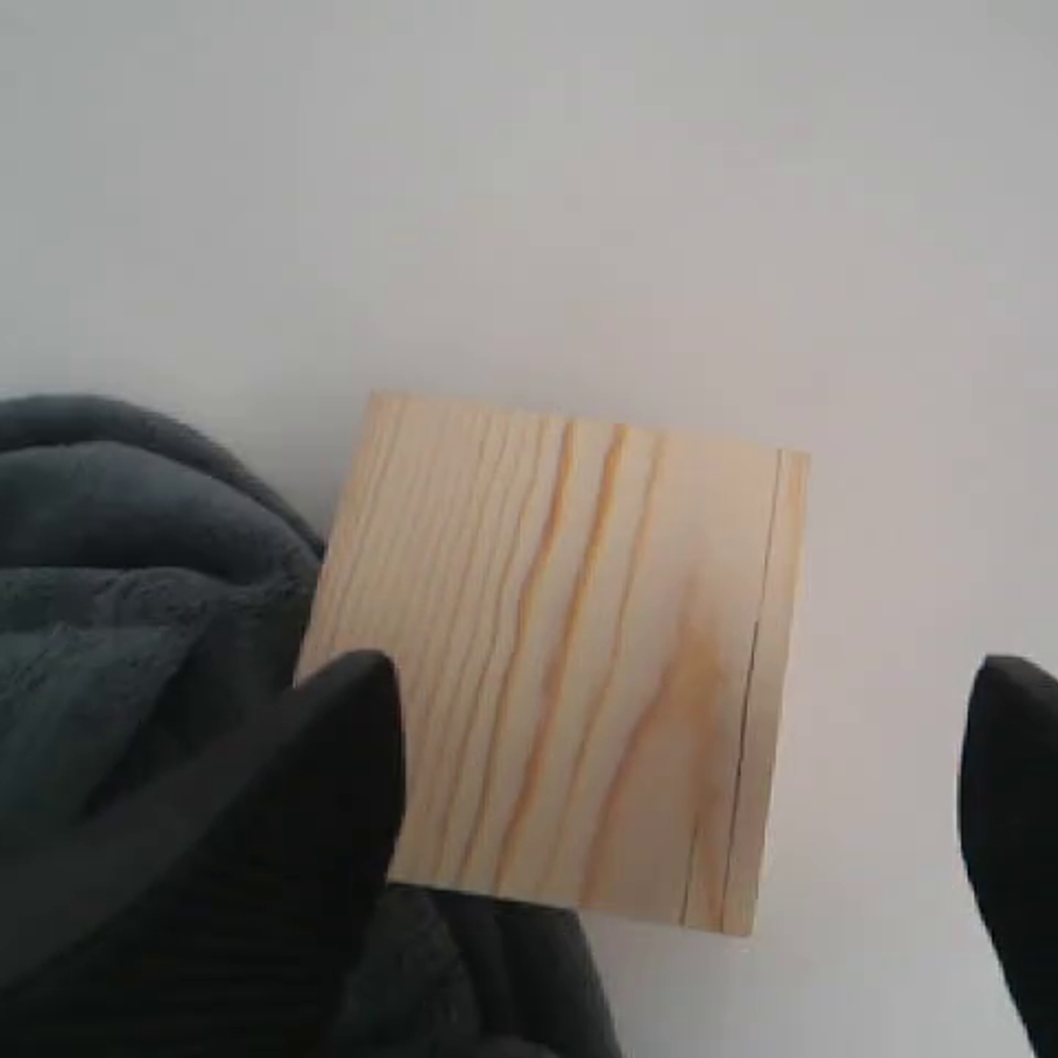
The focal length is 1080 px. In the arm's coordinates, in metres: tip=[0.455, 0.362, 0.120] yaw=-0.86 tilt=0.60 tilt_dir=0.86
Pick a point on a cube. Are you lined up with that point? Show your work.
Cube: at (563, 657)
Going straight down, the gripper lands at: (700, 781)
Gap right in the picture ≈ -0.022 m
Gap up in the picture ≈ 0.018 m
Picture right, in the arm's axes = (cos(yaw), sin(yaw)) = (cos(-0.86), sin(-0.86)) = (0.652, -0.758)
Picture up, in the arm's axes = (-sin(yaw), cos(yaw)) = (0.758, 0.652)
Move = gap right × picture right + gap up × picture up = -0.022 × (0.652, -0.758) + 0.018 × (0.758, 0.652) = (-0.001, 0.028) m
Target = tip + move = (0.455, 0.362) + (-0.001, 0.028) = (0.454, 0.390) m
Distance to move = √((-0.001)² + 0.028²) = 0.028 m
Lined up (within 0.02 m)? 0.028 ≥ 0.02, so no
